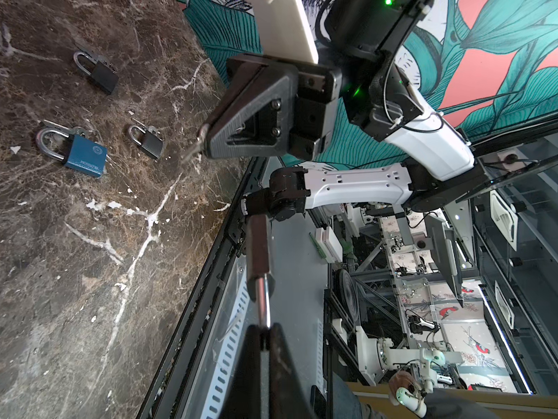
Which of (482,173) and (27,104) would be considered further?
(482,173)

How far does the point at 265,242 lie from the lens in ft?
0.343

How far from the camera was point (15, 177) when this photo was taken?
204 millimetres

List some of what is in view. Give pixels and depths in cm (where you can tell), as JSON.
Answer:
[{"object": "small black padlock", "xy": [258, 247], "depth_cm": 10.3}, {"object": "key", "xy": [194, 147]}]

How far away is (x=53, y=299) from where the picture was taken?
211mm

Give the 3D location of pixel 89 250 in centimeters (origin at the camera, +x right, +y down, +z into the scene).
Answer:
(-20.8, 4.2, 24.5)

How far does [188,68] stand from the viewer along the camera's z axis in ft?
1.565

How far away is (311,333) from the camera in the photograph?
67.8 cm

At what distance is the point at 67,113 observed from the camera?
0.835 feet

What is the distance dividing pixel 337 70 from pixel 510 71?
65.2 centimetres

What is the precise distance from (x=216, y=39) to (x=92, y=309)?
0.631 m

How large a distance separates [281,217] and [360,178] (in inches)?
6.41

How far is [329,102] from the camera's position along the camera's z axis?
186 millimetres

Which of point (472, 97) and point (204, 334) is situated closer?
point (204, 334)

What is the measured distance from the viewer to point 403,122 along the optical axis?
284 mm

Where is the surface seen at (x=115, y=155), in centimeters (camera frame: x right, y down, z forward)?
(-21.6, -6.7, 29.5)

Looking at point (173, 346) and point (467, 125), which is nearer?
point (173, 346)

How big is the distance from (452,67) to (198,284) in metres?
0.710
